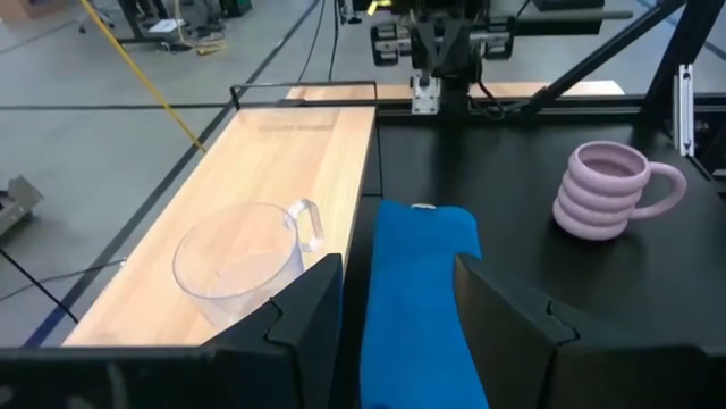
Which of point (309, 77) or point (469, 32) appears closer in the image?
point (469, 32)

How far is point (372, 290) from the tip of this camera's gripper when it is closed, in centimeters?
34.4

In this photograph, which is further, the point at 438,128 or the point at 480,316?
the point at 438,128

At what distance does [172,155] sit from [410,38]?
2.252m

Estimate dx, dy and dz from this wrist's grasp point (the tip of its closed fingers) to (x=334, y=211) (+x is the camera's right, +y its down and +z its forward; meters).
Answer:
(-0.040, -0.016, 0.237)

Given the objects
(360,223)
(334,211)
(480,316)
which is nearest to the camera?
(480,316)

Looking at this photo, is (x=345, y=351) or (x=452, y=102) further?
(x=452, y=102)

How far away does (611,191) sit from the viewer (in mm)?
423

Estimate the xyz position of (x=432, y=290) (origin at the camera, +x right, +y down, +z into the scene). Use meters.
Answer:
(0.080, 0.098, 0.441)

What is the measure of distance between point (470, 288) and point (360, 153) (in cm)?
33.6

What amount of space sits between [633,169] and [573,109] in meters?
0.320

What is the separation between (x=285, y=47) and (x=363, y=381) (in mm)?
3827

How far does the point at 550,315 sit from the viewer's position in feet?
0.222

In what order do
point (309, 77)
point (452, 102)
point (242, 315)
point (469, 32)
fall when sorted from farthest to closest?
point (309, 77), point (452, 102), point (469, 32), point (242, 315)

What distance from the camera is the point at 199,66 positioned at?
136.23 inches

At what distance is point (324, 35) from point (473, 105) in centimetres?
350.0

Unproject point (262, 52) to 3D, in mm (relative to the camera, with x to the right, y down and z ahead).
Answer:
(-1011, -1523, 3585)

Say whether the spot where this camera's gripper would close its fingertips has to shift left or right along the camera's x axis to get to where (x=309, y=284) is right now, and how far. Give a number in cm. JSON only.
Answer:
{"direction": "left", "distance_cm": 2.3}

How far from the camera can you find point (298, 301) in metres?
0.074

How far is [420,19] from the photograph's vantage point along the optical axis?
468 millimetres

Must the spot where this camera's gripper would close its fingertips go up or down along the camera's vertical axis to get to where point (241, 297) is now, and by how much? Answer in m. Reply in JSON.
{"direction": "down", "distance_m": 0.025}

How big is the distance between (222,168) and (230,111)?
8.271 ft

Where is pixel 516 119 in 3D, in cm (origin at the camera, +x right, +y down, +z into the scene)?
(29.6, -17.3, 71.8)

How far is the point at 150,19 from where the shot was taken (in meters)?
4.037

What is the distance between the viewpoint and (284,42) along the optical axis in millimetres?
3699

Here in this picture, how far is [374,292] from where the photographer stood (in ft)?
1.448

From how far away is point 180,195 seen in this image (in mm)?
383
